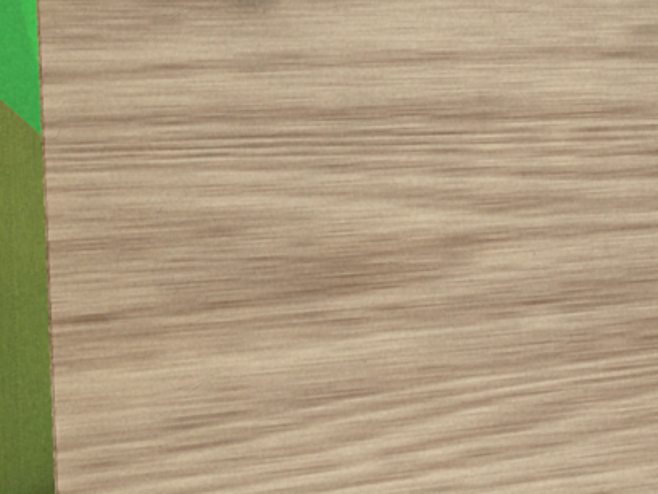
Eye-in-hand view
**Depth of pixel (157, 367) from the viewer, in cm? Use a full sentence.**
The camera sees pixel (157, 367) at a depth of 33.7 centimetres.

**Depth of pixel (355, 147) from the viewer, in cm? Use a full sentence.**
The camera sees pixel (355, 147) at a depth of 35.6 centimetres.

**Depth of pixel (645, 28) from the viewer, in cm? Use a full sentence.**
The camera sees pixel (645, 28) at a depth of 37.6 centimetres.

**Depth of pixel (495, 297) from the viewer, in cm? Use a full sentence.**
The camera sees pixel (495, 297) at a depth of 35.3 centimetres.

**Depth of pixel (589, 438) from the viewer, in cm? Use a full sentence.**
The camera sees pixel (589, 438) at a depth of 34.8 centimetres.

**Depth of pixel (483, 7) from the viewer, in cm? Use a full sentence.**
The camera sees pixel (483, 7) at a depth of 37.0 centimetres.

